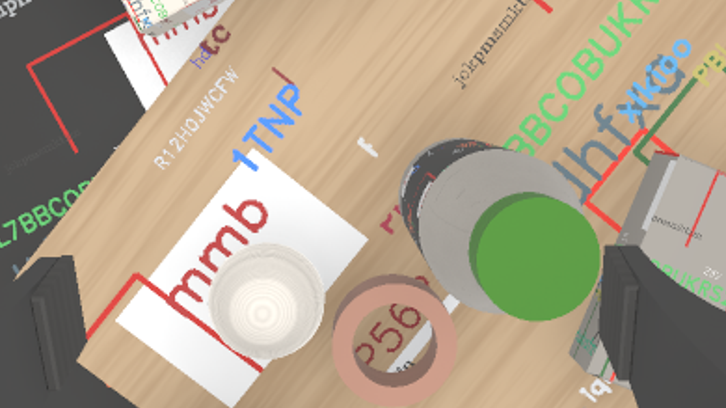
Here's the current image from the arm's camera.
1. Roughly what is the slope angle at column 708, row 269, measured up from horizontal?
Approximately 0 degrees.
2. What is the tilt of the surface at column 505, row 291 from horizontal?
Approximately 0 degrees.
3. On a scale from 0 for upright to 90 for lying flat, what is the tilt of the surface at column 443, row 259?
Approximately 20 degrees.
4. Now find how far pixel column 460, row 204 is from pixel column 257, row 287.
Approximately 10.1 cm.
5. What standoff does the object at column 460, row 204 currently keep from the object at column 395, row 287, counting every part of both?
Approximately 1.3 cm.
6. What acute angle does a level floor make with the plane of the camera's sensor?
Approximately 7 degrees.
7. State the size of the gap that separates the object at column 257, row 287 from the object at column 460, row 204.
Approximately 3.7 cm.
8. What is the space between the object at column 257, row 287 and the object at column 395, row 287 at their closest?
Approximately 0.6 cm.
